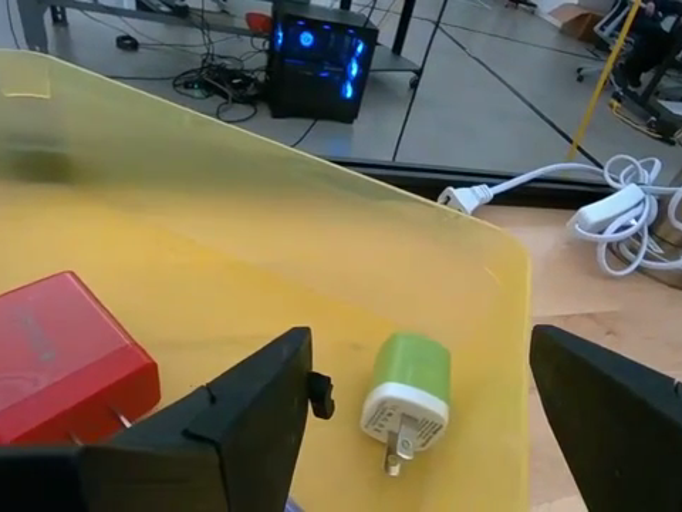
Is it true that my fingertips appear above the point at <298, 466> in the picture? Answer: yes
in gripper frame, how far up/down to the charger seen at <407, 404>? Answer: 4.8 cm down
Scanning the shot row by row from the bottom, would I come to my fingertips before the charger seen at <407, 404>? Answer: no
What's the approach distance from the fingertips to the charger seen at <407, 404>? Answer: 3.9 cm
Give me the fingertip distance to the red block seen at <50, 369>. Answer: 11.3 cm
